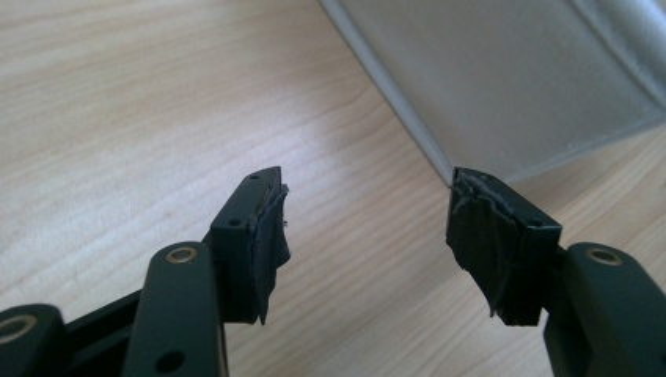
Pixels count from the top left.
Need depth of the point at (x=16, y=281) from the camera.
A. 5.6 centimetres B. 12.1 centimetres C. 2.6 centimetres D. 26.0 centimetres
B.
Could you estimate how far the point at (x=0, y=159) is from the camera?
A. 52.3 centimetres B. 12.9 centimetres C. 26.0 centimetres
B.
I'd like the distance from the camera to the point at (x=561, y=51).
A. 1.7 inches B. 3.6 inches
B.
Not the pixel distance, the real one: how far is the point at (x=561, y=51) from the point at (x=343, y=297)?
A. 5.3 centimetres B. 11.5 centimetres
B.
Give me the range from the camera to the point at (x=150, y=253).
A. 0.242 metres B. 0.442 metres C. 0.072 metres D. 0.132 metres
D.
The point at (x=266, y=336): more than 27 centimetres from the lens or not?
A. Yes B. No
B.
